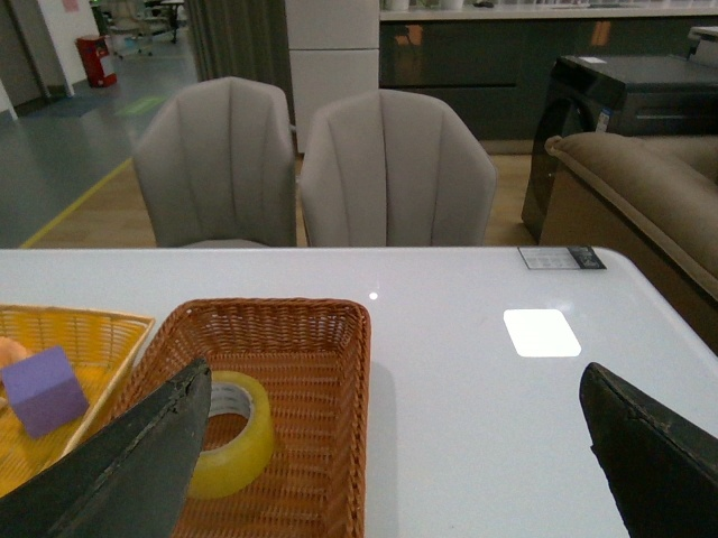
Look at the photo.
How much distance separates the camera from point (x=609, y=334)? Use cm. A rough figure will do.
64 centimeters
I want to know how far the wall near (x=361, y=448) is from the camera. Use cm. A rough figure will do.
38 centimeters
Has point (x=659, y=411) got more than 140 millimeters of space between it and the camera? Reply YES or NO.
NO
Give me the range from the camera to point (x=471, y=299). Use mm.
706 millimeters
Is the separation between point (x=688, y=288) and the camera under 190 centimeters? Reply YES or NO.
YES
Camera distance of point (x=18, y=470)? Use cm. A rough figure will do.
44 centimeters
